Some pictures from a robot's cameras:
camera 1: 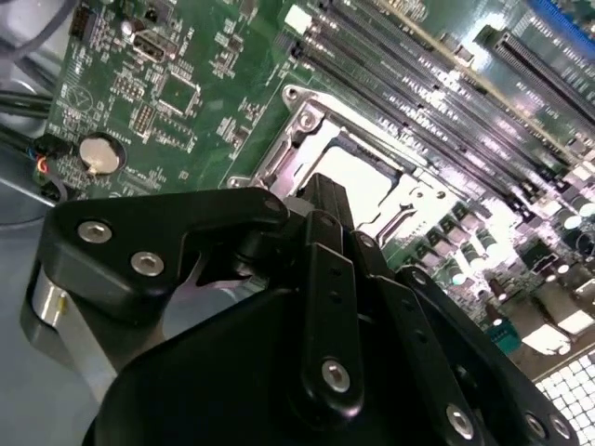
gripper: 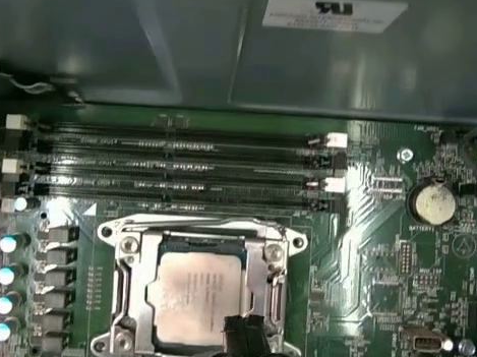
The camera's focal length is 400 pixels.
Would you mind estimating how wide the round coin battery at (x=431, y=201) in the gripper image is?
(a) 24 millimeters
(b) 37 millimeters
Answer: a
